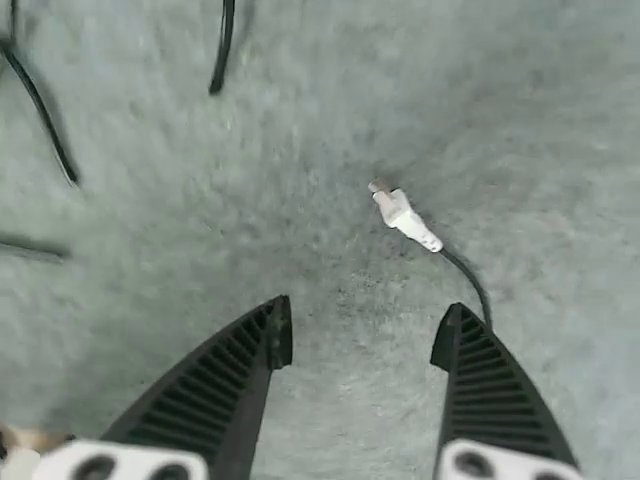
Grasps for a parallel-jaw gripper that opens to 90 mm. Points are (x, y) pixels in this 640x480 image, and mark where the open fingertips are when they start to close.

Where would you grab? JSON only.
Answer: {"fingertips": [[378, 247], [432, 202]]}

